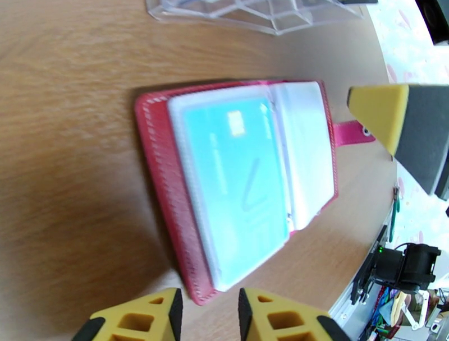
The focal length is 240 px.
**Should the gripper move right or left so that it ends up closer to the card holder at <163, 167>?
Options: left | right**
left

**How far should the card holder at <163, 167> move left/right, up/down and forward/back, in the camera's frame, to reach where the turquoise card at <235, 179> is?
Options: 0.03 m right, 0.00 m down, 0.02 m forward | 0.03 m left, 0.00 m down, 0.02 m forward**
0.03 m right, 0.00 m down, 0.02 m forward

